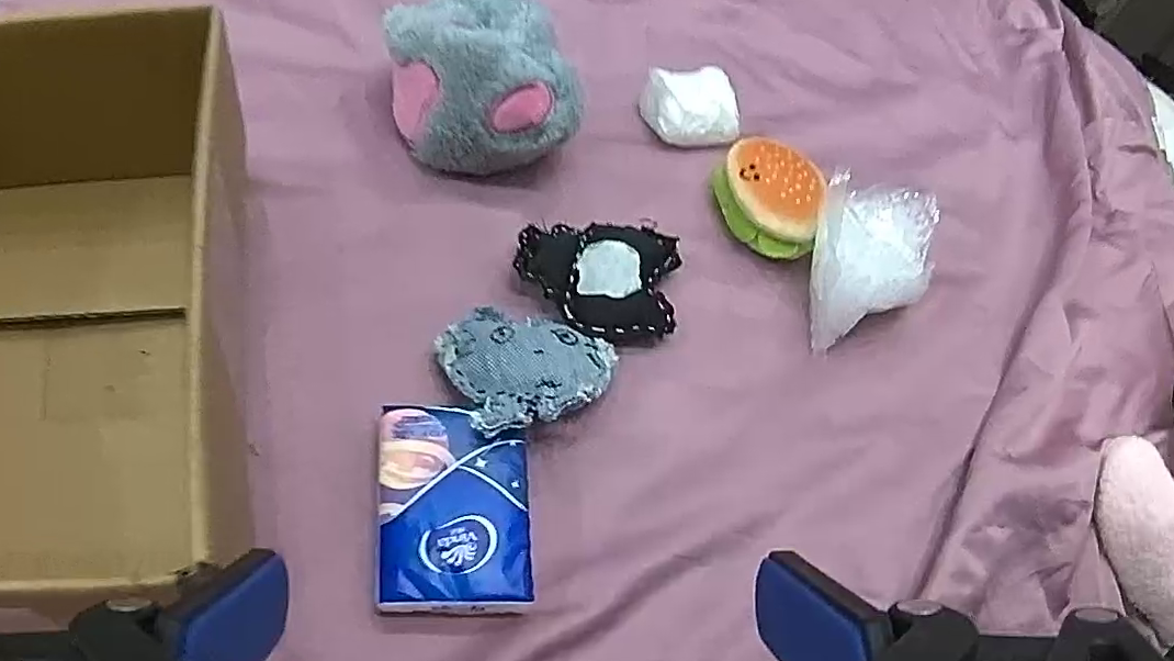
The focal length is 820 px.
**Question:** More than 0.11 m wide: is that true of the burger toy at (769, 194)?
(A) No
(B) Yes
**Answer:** A

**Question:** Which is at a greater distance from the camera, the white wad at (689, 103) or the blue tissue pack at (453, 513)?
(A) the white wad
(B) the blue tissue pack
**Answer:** A

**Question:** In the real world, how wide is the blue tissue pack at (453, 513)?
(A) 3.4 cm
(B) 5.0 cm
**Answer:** B

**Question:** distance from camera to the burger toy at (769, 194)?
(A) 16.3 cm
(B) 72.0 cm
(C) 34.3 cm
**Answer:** C

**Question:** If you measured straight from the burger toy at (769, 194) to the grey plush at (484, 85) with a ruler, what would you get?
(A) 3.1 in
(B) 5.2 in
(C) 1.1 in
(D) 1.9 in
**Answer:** B

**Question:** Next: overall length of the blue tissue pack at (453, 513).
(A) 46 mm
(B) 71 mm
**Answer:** B

